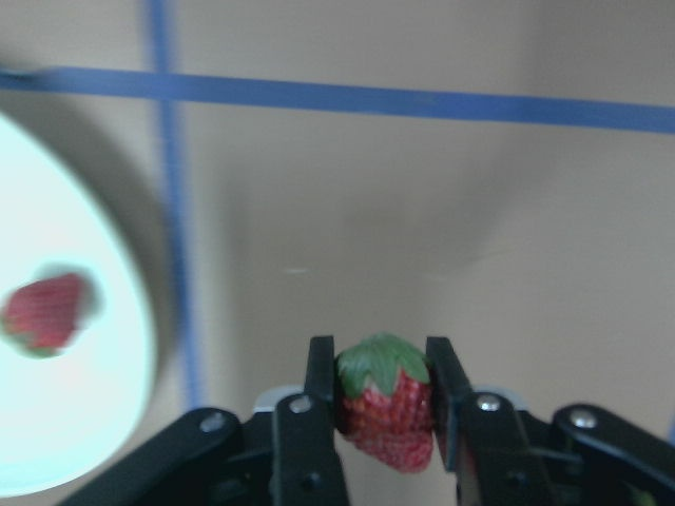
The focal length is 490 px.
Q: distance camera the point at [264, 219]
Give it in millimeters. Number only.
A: 209
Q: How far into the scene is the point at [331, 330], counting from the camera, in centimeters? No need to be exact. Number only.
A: 23
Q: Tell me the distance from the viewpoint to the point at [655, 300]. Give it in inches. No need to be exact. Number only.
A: 9
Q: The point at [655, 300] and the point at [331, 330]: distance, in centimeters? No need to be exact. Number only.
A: 14
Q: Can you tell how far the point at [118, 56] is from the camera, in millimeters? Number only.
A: 187
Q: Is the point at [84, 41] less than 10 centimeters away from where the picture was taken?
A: no
